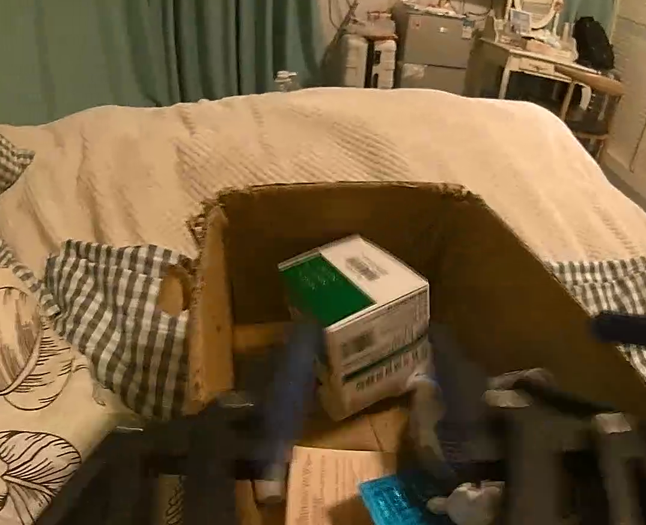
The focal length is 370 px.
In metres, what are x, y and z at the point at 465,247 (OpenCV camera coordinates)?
(0.127, -0.012, 0.315)

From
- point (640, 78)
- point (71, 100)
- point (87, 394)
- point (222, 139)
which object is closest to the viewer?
point (87, 394)

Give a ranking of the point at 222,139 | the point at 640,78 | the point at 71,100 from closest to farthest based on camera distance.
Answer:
the point at 222,139, the point at 71,100, the point at 640,78

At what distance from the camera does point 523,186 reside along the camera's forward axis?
0.511 meters

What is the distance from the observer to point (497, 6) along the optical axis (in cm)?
184.1

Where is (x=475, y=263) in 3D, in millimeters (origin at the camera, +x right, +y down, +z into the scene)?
(132, 2, 303)

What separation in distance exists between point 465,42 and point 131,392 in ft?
7.409

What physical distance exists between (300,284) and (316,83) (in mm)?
2252

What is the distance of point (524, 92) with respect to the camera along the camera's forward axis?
1.892 metres

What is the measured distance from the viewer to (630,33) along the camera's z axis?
1594mm

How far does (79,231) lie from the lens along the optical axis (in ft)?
1.403

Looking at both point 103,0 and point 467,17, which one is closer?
point 103,0

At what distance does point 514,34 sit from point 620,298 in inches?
88.70

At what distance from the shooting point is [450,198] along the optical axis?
30.8cm

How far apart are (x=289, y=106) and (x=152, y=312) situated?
0.408 meters

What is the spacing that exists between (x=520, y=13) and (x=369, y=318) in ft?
8.536

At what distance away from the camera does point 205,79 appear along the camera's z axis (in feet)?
7.224

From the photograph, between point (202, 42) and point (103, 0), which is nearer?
point (103, 0)

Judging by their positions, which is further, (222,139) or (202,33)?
(202,33)

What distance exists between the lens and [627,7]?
1525mm

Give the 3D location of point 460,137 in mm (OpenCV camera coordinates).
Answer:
(225, -206, 557)

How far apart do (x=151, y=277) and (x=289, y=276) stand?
20.3 centimetres

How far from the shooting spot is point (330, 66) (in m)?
2.066
